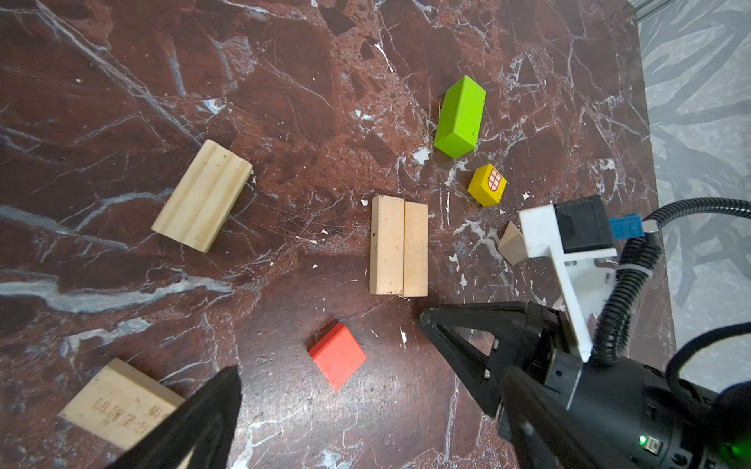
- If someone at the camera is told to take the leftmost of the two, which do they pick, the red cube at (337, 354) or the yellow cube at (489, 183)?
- The red cube
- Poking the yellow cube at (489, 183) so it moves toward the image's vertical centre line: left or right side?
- Right
